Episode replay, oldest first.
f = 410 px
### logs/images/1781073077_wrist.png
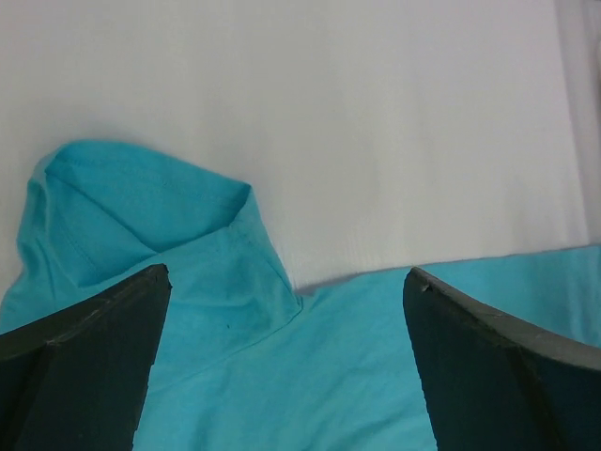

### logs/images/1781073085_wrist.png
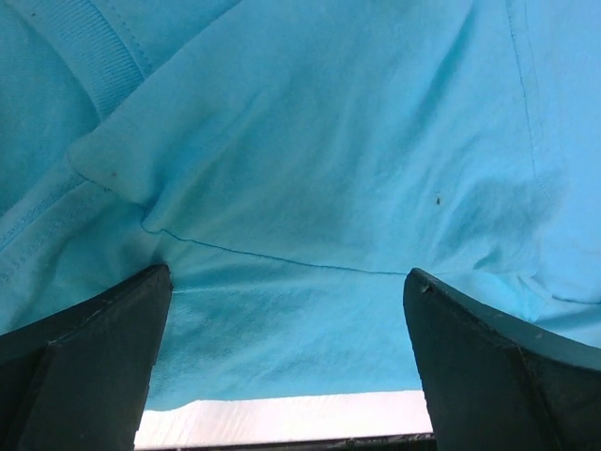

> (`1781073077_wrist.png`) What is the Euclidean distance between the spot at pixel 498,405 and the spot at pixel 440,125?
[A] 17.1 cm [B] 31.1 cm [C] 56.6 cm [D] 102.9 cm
B
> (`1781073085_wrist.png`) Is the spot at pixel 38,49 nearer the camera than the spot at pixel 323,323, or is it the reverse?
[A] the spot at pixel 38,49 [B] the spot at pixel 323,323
A
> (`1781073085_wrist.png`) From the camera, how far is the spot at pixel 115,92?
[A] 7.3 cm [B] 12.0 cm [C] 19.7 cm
B
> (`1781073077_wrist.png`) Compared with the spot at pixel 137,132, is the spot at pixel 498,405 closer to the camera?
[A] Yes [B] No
A
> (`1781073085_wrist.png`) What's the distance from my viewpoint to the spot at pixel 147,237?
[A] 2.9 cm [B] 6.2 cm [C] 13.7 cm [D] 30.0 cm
C
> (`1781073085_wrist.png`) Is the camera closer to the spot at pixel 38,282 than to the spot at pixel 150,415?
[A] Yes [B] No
A
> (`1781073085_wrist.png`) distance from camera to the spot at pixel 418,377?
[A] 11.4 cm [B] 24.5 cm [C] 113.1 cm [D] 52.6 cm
B
